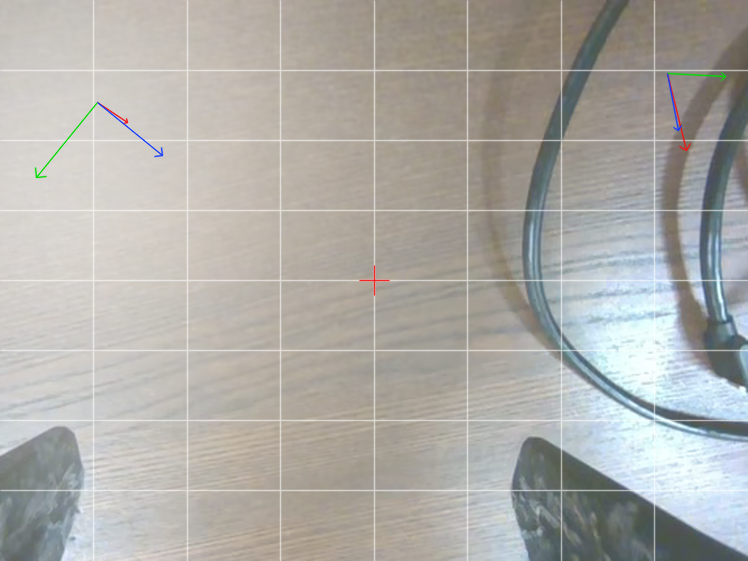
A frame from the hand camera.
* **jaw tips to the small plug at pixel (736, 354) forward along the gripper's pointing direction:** 8.7 centimetres
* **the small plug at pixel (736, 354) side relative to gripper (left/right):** right
